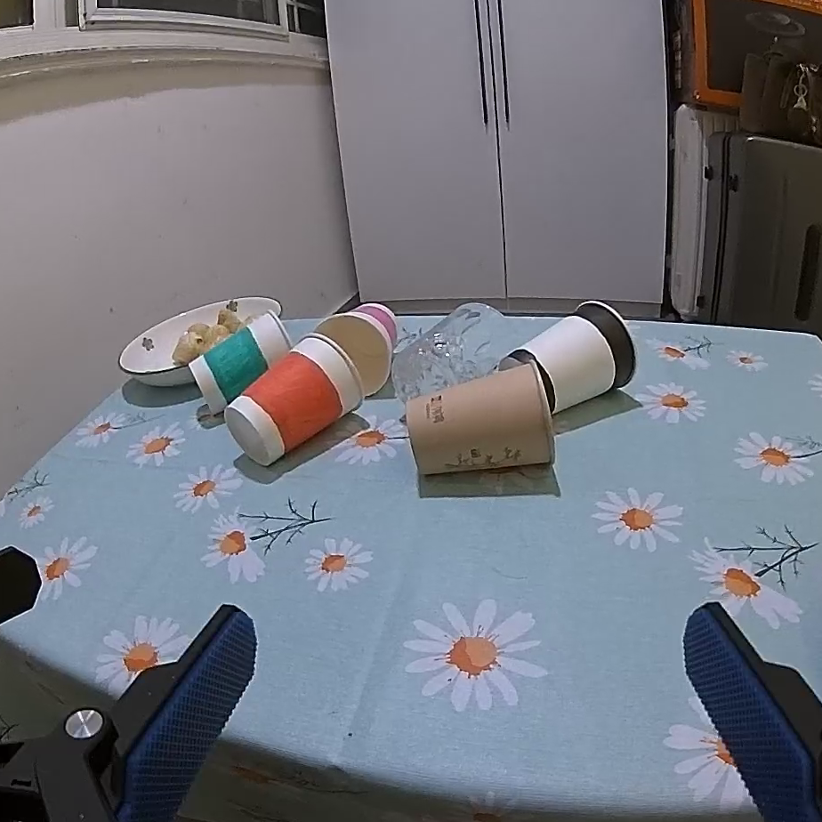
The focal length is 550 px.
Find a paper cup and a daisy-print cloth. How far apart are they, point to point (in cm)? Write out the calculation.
Paper cup: at (484, 423), depth ≈ 33.5 cm
Daisy-print cloth: at (470, 701), depth ≈ 23.2 cm
Offset across the image ≈ 13.3 cm
Depth offset = 33.5 - 23.2 = 10.3 cm
Distance = √(offset across the image² + depth offset²) = √(13.3² + 10.3²) = 16.8 cm
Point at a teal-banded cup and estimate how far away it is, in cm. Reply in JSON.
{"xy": [222, 371], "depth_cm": 44.3}
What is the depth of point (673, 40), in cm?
112.0
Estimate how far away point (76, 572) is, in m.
0.310
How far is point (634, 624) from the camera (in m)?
0.259
